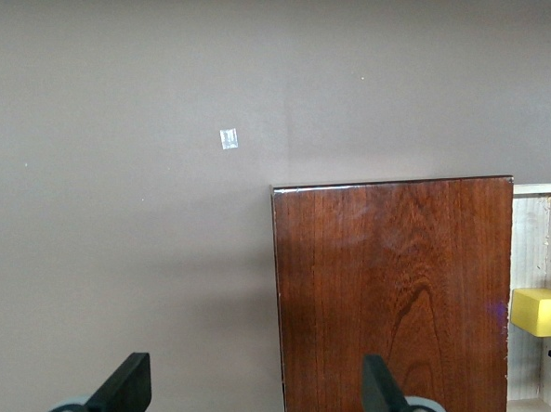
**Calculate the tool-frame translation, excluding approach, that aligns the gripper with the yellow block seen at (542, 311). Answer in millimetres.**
right by 338 mm, down by 68 mm

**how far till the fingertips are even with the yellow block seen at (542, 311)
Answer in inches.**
10.9 in

